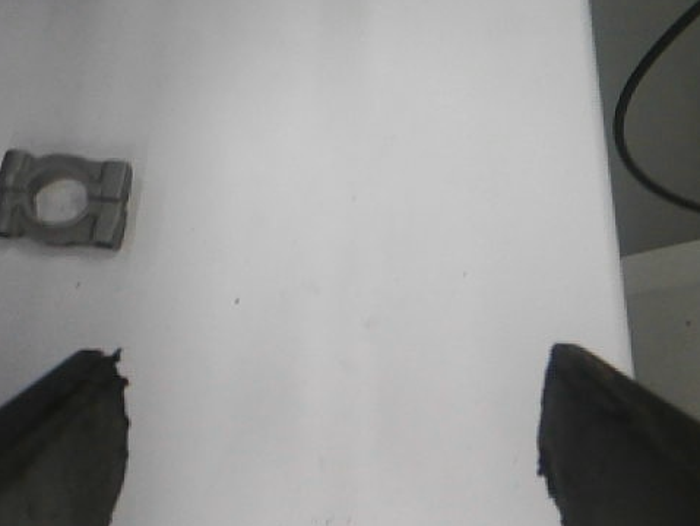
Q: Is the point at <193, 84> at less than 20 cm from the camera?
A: No.
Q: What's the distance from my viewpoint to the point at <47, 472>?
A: 8.9 cm.
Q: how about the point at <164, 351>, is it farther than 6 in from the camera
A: Yes.
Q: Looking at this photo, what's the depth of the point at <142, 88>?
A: 31.5 cm.
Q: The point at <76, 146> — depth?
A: 30.2 cm.
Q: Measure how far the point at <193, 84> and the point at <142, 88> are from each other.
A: 2.2 cm.
